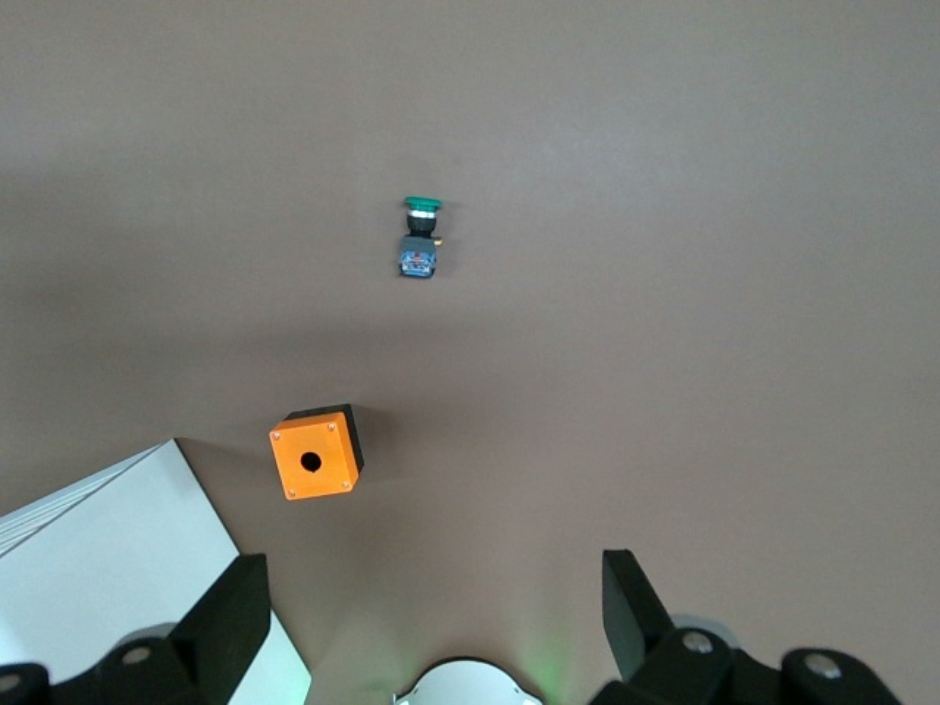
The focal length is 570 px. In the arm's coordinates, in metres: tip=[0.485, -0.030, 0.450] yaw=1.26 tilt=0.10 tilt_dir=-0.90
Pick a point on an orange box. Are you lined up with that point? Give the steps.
Orange box: at (315, 444)
Going straight down, the gripper lands at: (483, 324)
Offset right in the image ≈ -0.170 m
Offset up in the image ≈ -0.114 m
Image right, in the arm's axes = (cos(yaw), sin(yaw)) = (cos(1.26), sin(1.26)) = (0.306, 0.952)
Image up, in the arm's axes = (-sin(yaw), cos(yaw)) = (-0.952, 0.306)
Move = offset right × image right + offset up × image up = -0.170 × (0.306, 0.952) + (-0.114) × (-0.952, 0.306) = (0.057, -0.197) m
Goal = tip + move = (0.485, -0.030) + (0.057, -0.197) = (0.542, -0.227) m
Length of the move = √(0.057² + (-0.197)²) = 0.205 m
Lined up (within 0.02 m)? 0.205 ≥ 0.02, so no
